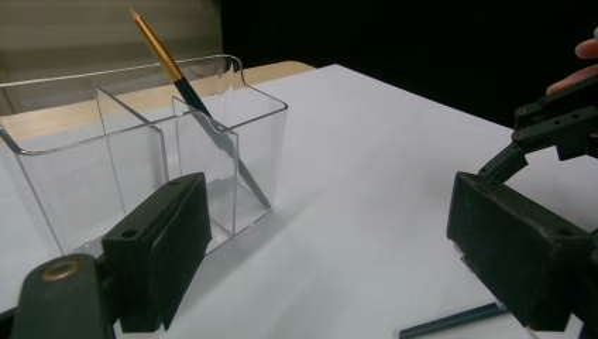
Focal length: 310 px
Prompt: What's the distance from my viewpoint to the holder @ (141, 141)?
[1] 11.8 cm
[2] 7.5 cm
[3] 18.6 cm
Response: 1

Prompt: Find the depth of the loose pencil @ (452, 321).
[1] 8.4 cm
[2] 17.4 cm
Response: 2

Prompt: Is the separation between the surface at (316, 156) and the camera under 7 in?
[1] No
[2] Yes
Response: 1

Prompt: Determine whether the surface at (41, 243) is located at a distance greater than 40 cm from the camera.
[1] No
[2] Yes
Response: 1

